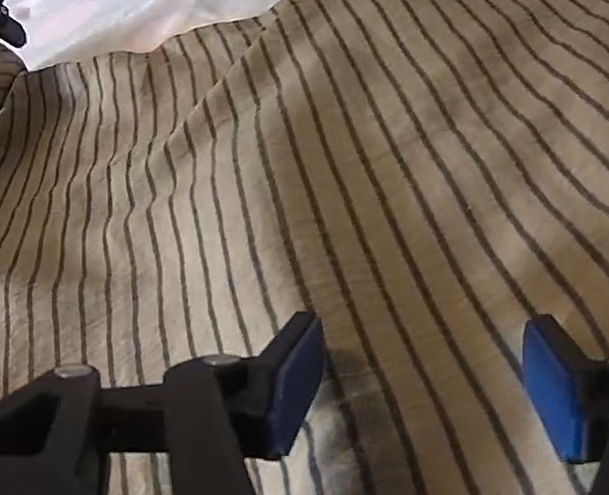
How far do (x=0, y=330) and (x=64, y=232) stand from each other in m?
0.06

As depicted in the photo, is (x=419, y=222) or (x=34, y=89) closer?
(x=419, y=222)

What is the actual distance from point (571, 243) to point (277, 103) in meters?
0.14

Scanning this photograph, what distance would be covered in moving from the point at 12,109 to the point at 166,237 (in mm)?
166

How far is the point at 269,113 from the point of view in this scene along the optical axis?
0.27 metres

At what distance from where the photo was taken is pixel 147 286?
0.821 feet

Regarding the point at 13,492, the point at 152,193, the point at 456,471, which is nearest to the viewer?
the point at 13,492

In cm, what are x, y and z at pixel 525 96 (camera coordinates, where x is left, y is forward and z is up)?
(-8.1, 23.6, 5.5)

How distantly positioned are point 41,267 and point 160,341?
0.265 ft

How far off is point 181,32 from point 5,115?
0.421 ft

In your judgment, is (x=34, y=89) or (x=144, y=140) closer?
(x=144, y=140)

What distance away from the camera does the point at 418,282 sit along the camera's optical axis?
0.643ft

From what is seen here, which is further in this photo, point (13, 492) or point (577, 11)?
point (577, 11)

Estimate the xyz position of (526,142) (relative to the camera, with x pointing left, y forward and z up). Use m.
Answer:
(-0.075, 0.219, 0.035)

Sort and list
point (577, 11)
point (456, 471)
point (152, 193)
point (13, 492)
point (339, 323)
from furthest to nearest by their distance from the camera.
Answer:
point (152, 193) → point (577, 11) → point (339, 323) → point (456, 471) → point (13, 492)

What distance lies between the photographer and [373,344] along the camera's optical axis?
18.4 cm

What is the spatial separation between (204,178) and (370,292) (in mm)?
100

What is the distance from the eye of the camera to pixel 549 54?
0.25 meters

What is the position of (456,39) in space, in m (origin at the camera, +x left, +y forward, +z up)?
(-0.063, 0.269, 0.086)

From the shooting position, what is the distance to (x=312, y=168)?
0.798 ft

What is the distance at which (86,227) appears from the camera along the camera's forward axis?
0.953 feet

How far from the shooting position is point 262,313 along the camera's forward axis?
0.677 ft

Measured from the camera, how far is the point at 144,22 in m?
0.46
